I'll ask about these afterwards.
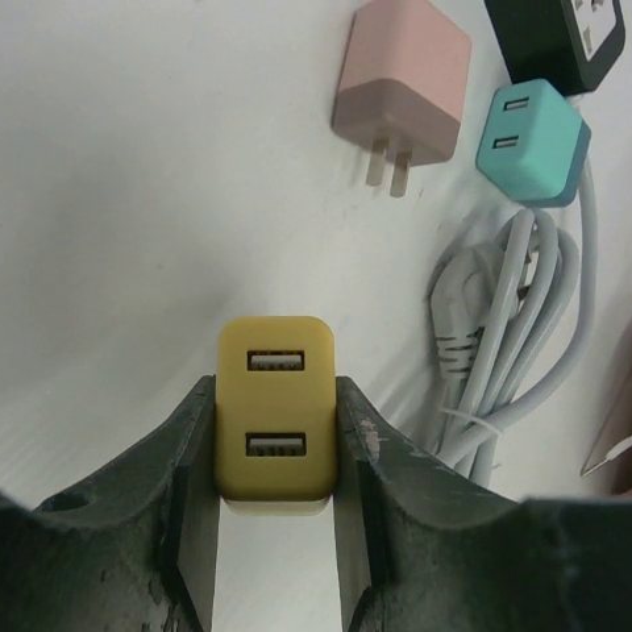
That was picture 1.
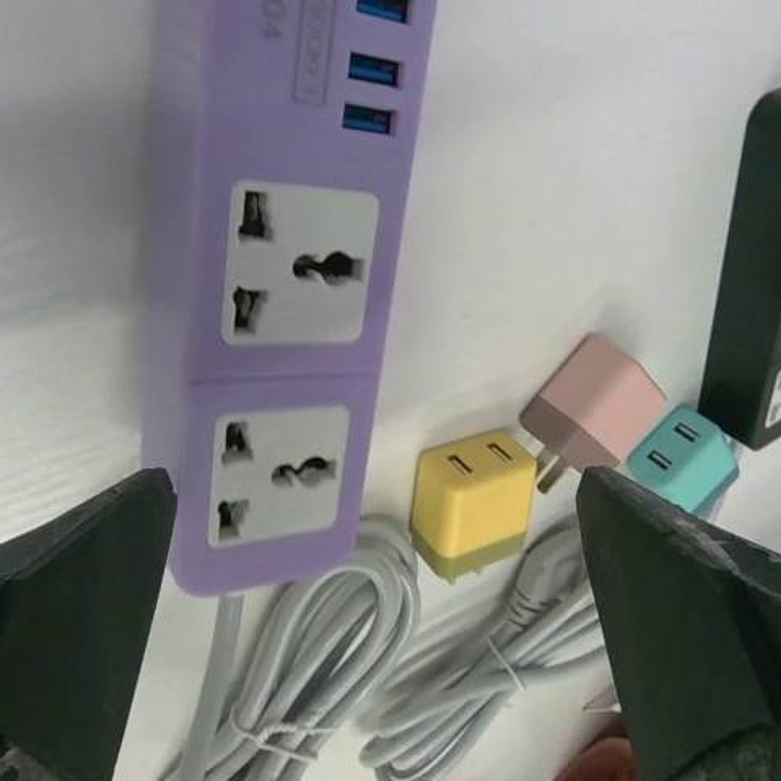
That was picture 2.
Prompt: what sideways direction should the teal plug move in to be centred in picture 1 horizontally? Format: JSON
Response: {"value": "left"}

